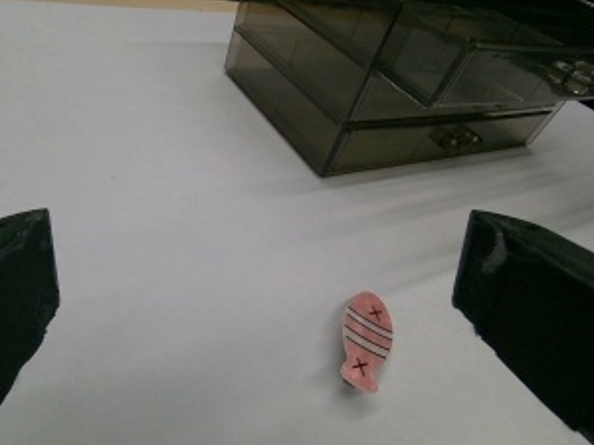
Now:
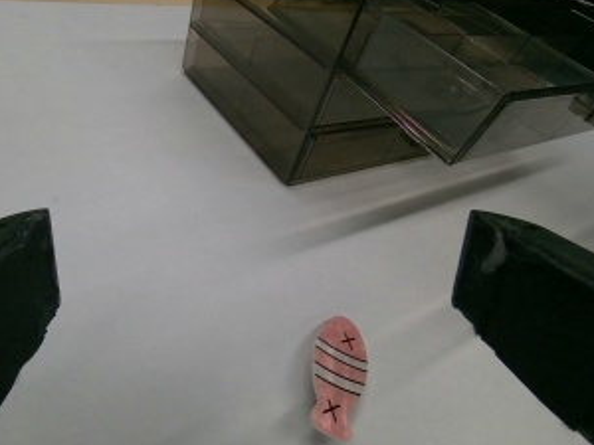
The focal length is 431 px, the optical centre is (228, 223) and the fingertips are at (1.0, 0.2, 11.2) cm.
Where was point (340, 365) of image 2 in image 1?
[368, 332]
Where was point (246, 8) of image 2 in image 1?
[290, 14]
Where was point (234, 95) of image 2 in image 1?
[274, 94]
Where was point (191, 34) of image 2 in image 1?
[234, 37]
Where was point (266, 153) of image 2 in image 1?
[302, 148]
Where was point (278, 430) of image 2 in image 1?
[310, 382]
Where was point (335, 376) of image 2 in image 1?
[364, 340]
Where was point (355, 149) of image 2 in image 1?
[387, 146]
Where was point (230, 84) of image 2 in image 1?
[271, 83]
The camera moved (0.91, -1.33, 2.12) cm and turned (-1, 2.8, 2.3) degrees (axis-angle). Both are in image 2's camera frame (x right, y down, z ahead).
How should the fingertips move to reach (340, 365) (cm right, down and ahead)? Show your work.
Same point in image 1: (368, 332)
Lens distortion: small
With the camera's turn undone = (368, 332) rotated by (1, -2.8, -2.3) degrees = (349, 317)
Disparity in y = 317 - 365 = -48 px
Pixels from centre = 317 - 223 = 94 px
Depth = (focal length * move down - pixels from centre * move ahead) / disparity = (431 * (-1.33) - 94 * 2.12) / (-48) = (-573.23 - 199.28) / (-48) = -772.51 / (-48) = 16.1 cm
Right of the camera = (x - centre x) * depth / focal length = (340 - 228) * 16.1 / 431 = 4.2 cm
Down from the camera = (y - centre y) * depth / focal length = (365 - 223) * 16.1 / 431 = 5.3 cm
From the fingertips = (right, down, depth) - fingertips = (4.2, 5.3, 16.1) - (1.0, 0.2, 11.2) = (3.2, 5.1, 4.9) cm
Between the fingers? no
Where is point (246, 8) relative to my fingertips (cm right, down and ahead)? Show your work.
Same point in image 1: (290, 14)
Lens distortion: small
With the camera's turn undone = (290, 14) rotated by (1, -2.8, -2.3) degrees = (260, 4)
Disparity in x = 260 - 246 = 14 px
Pixels from centre = 260 - 228 = 32 px
Depth = (focal length * move right - pixels from centre * move ahead) / disparity = (431 * 0.91 - 32 * 2.12) / 14 = (392.21 - 67.84) / 14 = 324.37 / 14 = 23.2 cm
Right of the camera = (x - centre x) * depth / focal length = (246 - 228) * 23.2 / 431 = 1.0 cm
Down from the camera = (y - centre y) * depth / focal length = (8 - 223) * 23.2 / 431 = -11.6 cm
From the fingertips = (right, down, depth) - fingertips = (1.0, -11.6, 23.2) - (1.0, 0.2, 11.2) = (0.0, -11.8, 12.0) cm
Between the fingers? no
